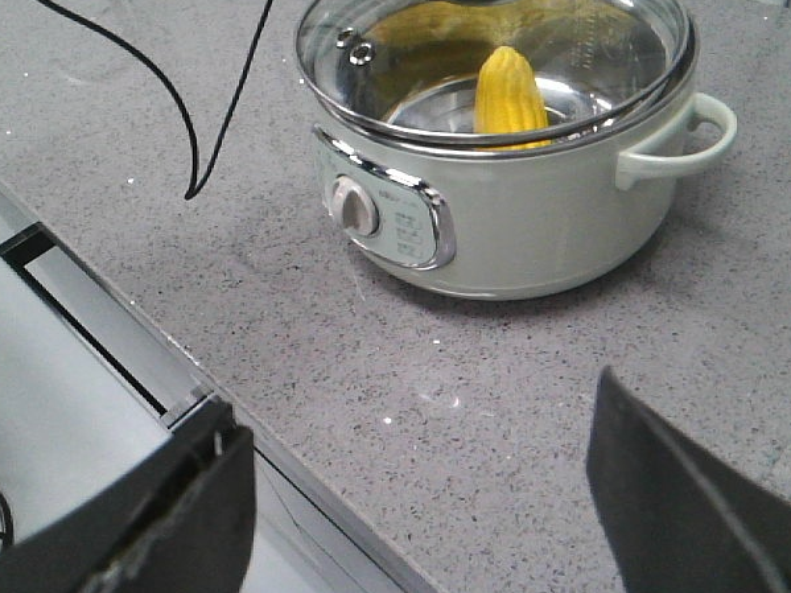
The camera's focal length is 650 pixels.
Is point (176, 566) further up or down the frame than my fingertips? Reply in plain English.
Point (176, 566) is further down in the frame.
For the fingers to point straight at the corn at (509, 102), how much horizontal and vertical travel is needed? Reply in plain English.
0.063 metres to the right and 0.022 metres up in the gripper's own frame.
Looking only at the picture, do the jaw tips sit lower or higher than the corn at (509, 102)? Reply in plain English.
The jaw tips are lower in the picture.
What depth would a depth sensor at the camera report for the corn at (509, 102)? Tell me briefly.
I'd say 0.427 metres.
